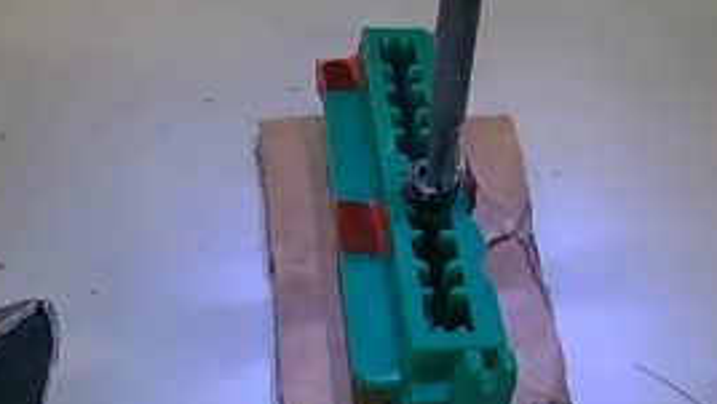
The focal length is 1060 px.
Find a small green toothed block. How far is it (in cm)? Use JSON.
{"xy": [424, 327], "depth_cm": 8.8}
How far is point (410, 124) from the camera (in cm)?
10.7
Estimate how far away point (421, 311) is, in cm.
9.0
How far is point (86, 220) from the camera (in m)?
0.120
